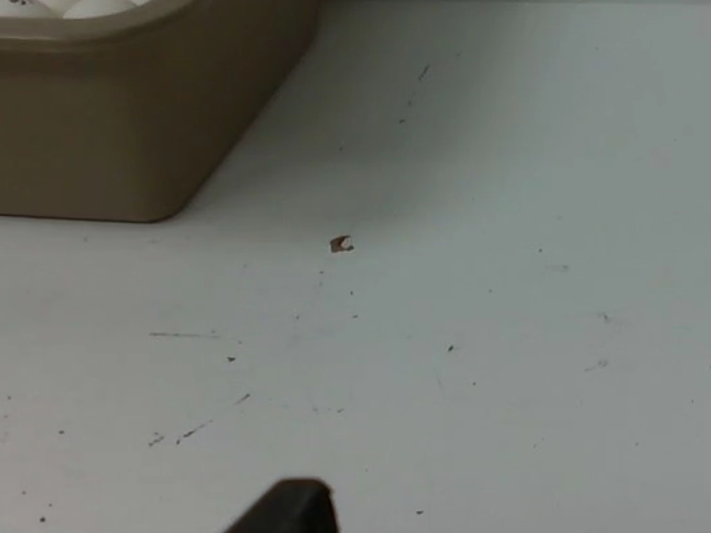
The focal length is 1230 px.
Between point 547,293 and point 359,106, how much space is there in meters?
0.158

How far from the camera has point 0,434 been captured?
0.384 metres

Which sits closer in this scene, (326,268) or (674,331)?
(674,331)

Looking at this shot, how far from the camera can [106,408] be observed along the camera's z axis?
386 millimetres

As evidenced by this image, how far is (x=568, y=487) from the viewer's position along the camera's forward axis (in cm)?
32.8

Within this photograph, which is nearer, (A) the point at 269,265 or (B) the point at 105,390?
(B) the point at 105,390

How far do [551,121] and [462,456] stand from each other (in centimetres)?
19.1

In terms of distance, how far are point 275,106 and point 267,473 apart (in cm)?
22.1

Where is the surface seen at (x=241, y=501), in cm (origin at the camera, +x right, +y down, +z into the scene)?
(-3.0, 6.3, 34.5)

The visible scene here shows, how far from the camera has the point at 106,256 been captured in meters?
0.454

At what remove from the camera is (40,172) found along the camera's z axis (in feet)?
1.490

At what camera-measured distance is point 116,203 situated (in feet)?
1.502

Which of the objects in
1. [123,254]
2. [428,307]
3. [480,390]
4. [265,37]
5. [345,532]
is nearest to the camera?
[345,532]

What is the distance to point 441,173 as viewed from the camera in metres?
0.470

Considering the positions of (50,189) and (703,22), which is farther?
(703,22)

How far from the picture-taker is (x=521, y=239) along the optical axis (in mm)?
426

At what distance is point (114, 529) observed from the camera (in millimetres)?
344

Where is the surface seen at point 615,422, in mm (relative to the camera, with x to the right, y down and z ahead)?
(73, 45, 345)

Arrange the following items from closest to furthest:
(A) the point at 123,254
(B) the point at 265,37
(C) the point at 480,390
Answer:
(C) the point at 480,390 < (A) the point at 123,254 < (B) the point at 265,37

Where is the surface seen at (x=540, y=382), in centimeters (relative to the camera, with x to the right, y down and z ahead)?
(5.4, 3.5, 36.3)

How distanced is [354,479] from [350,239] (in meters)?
0.119

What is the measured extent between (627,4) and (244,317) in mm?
270

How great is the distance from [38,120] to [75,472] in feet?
0.414
